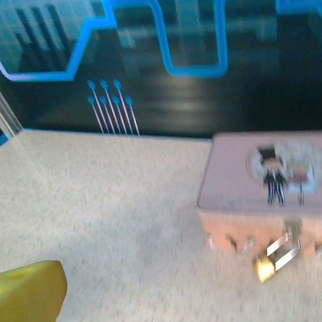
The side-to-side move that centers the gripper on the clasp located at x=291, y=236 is 0.117 m right.
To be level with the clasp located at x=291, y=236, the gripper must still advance 0.209 m.
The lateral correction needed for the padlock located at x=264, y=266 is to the right.
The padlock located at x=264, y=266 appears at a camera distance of 0.355 m.
